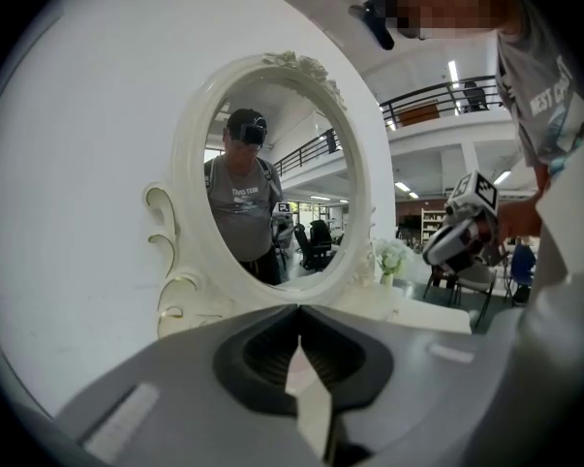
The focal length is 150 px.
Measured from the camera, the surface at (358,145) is 43.3 centimeters away.
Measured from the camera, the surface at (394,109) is 238.2 centimeters away.
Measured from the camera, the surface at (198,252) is 19.9 centimeters away.
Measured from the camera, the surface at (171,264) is 17.7 centimeters away.
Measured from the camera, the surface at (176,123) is 15.7 centimeters away.
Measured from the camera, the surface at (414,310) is 40.6 centimeters away.
